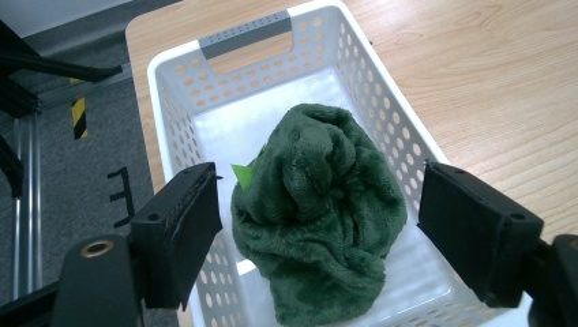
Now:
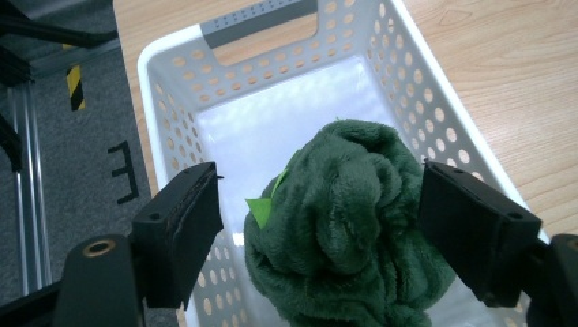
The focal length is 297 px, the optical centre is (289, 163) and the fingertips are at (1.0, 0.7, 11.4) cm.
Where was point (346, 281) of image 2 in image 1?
[310, 223]
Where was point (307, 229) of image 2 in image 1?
[276, 176]
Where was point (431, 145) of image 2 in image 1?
[385, 130]
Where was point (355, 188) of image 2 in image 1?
[310, 141]
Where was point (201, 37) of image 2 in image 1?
[198, 49]
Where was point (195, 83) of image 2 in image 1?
[193, 89]
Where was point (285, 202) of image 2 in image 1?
[261, 161]
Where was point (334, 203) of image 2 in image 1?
[296, 155]
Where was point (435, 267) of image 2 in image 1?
[384, 217]
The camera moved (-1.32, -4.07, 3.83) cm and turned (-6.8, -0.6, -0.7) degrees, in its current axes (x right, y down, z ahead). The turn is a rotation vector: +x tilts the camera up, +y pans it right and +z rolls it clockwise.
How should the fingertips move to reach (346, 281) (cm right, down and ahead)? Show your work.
Match in image 1: (310, 223)
Lens distortion: small
Corrected for the turn = (310, 223) rotated by (6.8, 0.6, 0.7) degrees = (312, 187)
Parallax in y = 187 − 281 = -94 px
Pixels from centre = 187 − 163 = 24 px
Depth = (focal length × move down − pixels from centre × move ahead) / parallax = (297 × (-4.07) − 24 × 3.83) / (-94) = (-1208.79 − 91.92) / (-94) = -1300.71 / (-94) = 13.8 cm
Right of the camera = (x − centre x) × depth / focal length = (346 − 289) × 13.8 / 297 = 2.6 cm
Down from the camera = (y − centre y) × depth / focal length = (281 − 163) × 13.8 / 297 = 5.5 cm
Offset = (right, down, depth) − fingertips = (2.6, 5.5, 13.8) − (1.0, 0.7, 11.4) = (1.6, 4.8, 2.4) cm
Between the fingers? no
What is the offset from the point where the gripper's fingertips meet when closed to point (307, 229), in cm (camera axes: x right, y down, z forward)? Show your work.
Match in image 1: (276, 176)
Lens distortion: small
Corrected for the turn = (276, 176) rotated by (6.8, 0.6, 0.7) degrees = (279, 141)
Parallax in y = 141 − 229 = -88 px
Pixels from centre = 141 − 163 = -22 px
Depth = (focal length × move down − pixels from centre × move ahead) / parallax = (297 × (-4.07) − (-22) × 3.83) / (-88) = (-1208.79 − (-84.26)) / (-88) = -1124.53 / (-88) = 12.8 cm
Right of the camera = (x − centre x) × depth / focal length = (307 − 289) × 12.8 / 297 = 0.8 cm
Down from the camera = (y − centre y) × depth / focal length = (229 − 163) × 12.8 / 297 = 2.8 cm
Offset = (right, down, depth) − fingertips = (0.8, 2.8, 12.8) − (1.0, 0.7, 11.4) = (-0.2, 2.1, 1.4) cm
Between the fingers? no
